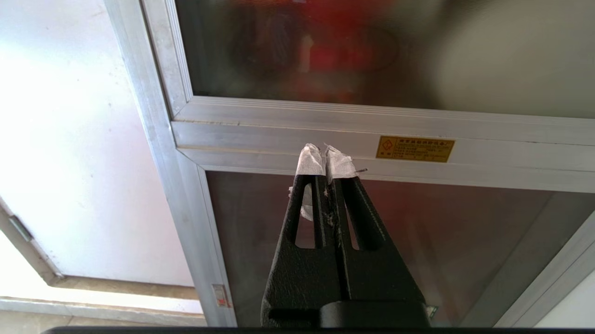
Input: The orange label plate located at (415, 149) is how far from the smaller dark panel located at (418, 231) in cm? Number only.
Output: 16.1
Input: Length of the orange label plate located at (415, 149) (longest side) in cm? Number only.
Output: 9.1
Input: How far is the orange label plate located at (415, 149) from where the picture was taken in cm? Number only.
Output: 36.9
